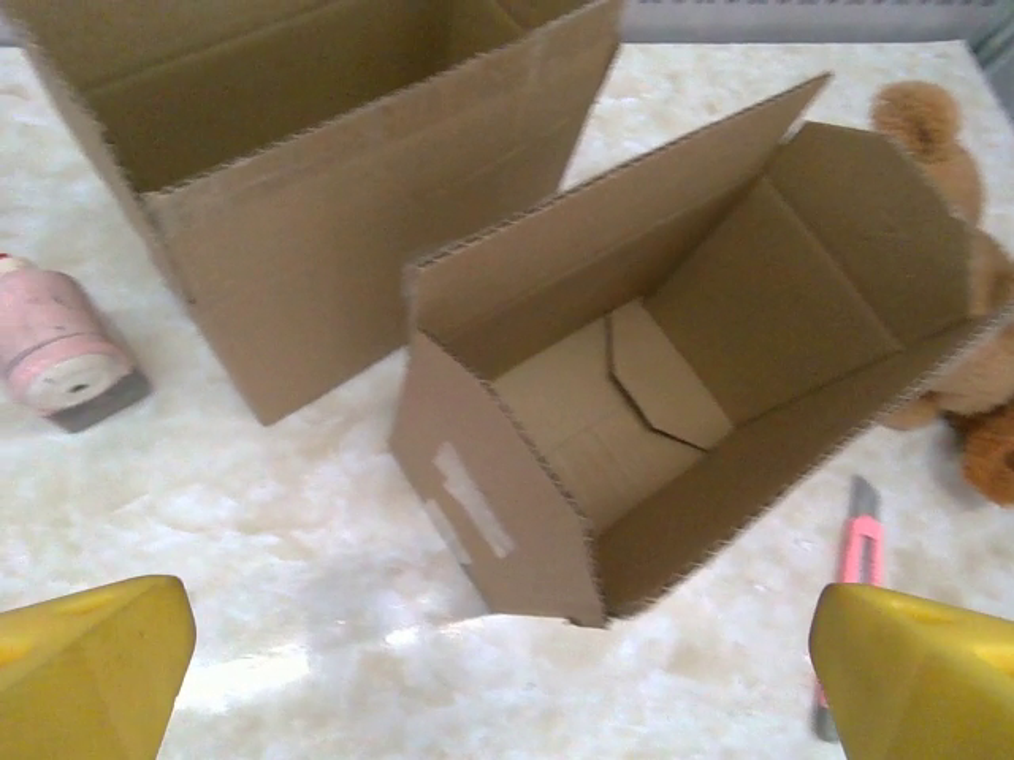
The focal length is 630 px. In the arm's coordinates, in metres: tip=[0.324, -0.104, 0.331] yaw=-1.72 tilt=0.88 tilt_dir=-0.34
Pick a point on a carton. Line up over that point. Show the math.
Carton: pixel (319, 176)
Going straight down, the gripper lands at: (385, 638)
Error right in the picture: about -0.047 m
Error up in the picture: about 0.161 m
Picture right, in the arm's axes = (cos(yaw), sin(yaw)) = (cos(-1.72), sin(-1.72)) = (-0.149, -0.989)
Picture up, in the arm's axes = (-sin(yaw), cos(yaw)) = (0.989, -0.149)
Move = error right * picture right + error up * picture up = -0.047 * (-0.149, -0.989) + 0.161 * (0.989, -0.149) = (0.166, 0.022) m
Goal = tip + move = (0.324, -0.104) + (0.166, 0.022) = (0.490, -0.082) m
Distance to move = sqrt(0.166^2 + 0.022^2) = 0.167 m
Lined up before moving (within 0.02 m)? 0.167 >= 0.02, so no
